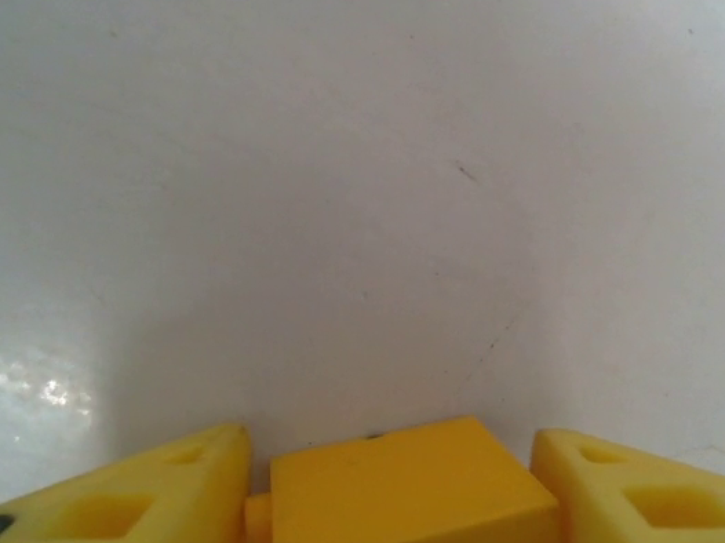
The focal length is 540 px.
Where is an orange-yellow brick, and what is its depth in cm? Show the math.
Pixel: (419, 517)
Endpoints: (270, 501), (554, 501)
Apparent size = 554 - 270 = 284 px
True size ~ 4.0 cm
Depth = focal length * true size / apparent size = 540 * 4.0 / 284 = 7.6 cm
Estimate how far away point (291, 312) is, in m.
0.094
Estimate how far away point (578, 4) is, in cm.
10.2
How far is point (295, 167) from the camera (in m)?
0.092
